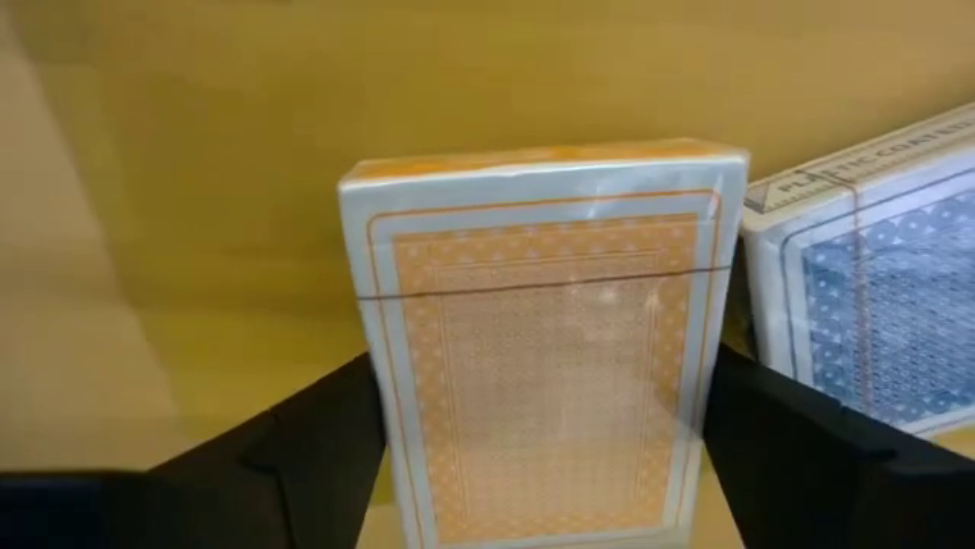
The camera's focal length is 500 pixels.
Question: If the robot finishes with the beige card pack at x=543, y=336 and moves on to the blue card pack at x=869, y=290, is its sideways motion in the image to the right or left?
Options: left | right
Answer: right

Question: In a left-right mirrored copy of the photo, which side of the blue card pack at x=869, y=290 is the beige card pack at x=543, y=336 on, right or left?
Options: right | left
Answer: right

